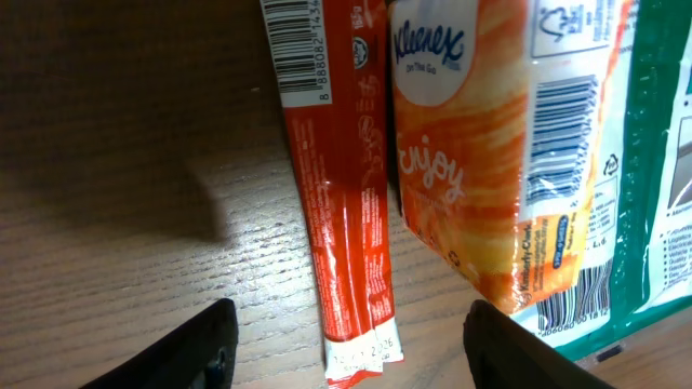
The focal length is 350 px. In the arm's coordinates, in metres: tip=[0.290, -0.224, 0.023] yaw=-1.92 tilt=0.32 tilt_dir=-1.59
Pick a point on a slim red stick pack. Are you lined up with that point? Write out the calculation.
Slim red stick pack: pixel (328, 38)
Going straight down, the gripper lands at: (326, 276)
Error right in the image: about 0.001 m
Error up in the image: about 0.072 m
Image right, in the arm's axes = (cos(yaw), sin(yaw)) = (cos(-1.92), sin(-1.92)) = (-0.342, -0.940)
Image up, in the arm's axes = (-sin(yaw), cos(yaw)) = (0.940, -0.342)
Move = error right * image right + error up * image up = 0.001 * (-0.342, -0.940) + 0.072 * (0.940, -0.342) = (0.067, -0.026) m
Goal = tip + move = (0.290, -0.224) + (0.067, -0.026) = (0.357, -0.250) m
Length of the move = sqrt(0.067^2 + (-0.026)^2) = 0.072 m
Lined up (within 0.02 m)? 0.072 >= 0.02, so no
